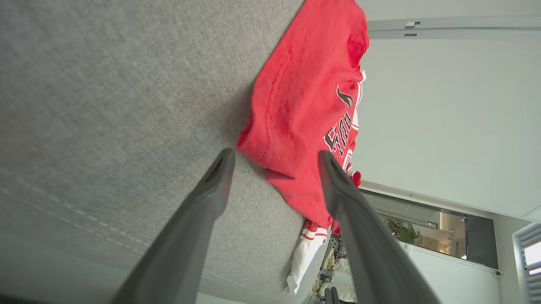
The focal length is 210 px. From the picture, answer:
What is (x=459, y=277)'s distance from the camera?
2.629 meters

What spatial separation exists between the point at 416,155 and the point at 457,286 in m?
3.098

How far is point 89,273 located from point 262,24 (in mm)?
155

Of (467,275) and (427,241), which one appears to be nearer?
(467,275)

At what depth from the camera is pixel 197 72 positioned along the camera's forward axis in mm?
98

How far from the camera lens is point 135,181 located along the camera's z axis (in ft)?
0.300

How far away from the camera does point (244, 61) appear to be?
0.393ft

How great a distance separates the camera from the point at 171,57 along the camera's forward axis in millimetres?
87

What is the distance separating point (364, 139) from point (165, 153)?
106.2cm

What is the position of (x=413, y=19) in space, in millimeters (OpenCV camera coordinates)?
(407, -357, 570)

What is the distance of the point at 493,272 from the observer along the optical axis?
98.43 inches

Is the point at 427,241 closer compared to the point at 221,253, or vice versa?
the point at 221,253

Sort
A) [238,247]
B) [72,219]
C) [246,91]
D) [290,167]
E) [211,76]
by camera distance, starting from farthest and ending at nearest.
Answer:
1. [238,247]
2. [290,167]
3. [246,91]
4. [211,76]
5. [72,219]

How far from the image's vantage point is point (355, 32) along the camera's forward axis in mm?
270

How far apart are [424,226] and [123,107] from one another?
13.548ft

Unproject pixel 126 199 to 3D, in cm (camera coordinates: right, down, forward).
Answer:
(-6.4, 2.4, 9.1)

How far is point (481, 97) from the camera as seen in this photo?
65.4 cm

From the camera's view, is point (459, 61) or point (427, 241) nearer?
point (459, 61)

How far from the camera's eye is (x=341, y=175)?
84 millimetres

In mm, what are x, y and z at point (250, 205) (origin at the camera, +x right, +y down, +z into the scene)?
(-16, 51, 172)

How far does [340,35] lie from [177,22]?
19.1 cm

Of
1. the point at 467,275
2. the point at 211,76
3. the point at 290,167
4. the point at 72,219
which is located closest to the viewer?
the point at 72,219

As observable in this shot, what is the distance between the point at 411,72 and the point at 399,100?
125 mm
